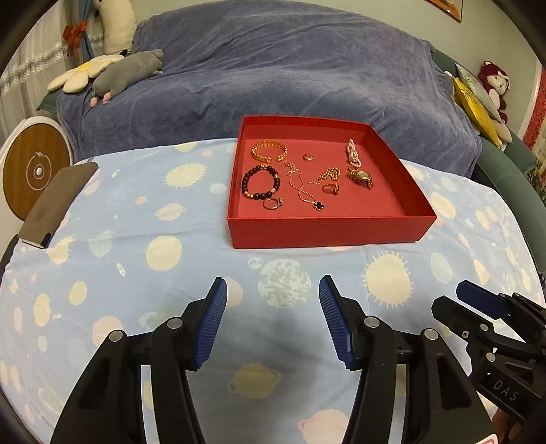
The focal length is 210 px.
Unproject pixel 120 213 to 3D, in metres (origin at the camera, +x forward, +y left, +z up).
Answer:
(0.244, 0.219, 0.023)

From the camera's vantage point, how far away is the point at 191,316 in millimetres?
83

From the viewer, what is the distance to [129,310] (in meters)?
0.168

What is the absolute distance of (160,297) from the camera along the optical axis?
182 mm

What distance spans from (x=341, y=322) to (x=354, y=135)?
0.381 m

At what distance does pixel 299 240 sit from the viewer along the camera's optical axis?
217 mm

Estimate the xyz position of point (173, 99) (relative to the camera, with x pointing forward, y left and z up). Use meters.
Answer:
(0.631, 0.386, 0.500)

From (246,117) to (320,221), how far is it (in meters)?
0.250

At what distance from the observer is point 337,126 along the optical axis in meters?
0.351

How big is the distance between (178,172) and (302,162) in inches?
7.86

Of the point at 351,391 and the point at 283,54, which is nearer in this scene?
the point at 351,391

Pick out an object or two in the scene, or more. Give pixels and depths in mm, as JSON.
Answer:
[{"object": "counter", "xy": [137, 246], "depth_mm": 215}, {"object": "red box", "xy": [328, 225], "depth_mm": 199}]

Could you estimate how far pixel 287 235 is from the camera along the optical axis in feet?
0.683

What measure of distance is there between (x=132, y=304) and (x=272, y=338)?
0.146 metres

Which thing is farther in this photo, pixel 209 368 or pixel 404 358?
pixel 209 368

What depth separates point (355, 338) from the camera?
0.070m

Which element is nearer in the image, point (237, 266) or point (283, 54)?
point (237, 266)

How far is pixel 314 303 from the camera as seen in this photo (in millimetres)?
193
